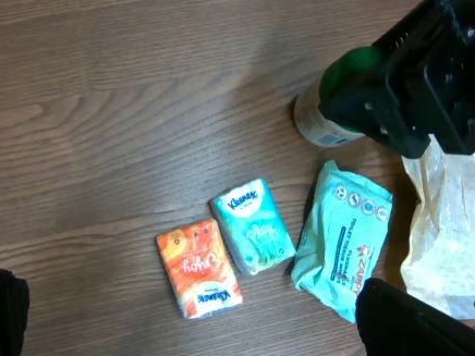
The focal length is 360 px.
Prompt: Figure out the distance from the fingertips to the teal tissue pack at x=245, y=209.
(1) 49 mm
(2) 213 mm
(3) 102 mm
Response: 2

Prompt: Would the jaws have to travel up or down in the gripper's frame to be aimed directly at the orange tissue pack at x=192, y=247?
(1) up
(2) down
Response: 2

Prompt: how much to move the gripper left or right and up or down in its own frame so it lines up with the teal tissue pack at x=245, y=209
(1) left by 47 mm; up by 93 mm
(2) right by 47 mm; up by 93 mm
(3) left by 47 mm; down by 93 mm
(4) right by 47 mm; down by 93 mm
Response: 4

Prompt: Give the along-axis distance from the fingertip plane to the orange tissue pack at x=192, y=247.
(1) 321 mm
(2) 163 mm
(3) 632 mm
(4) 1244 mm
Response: 2

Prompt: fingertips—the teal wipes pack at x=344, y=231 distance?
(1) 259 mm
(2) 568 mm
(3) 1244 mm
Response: 1

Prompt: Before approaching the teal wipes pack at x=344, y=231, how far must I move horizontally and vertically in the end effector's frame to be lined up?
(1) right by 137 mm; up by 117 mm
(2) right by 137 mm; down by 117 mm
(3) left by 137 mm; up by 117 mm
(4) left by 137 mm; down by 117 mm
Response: 2

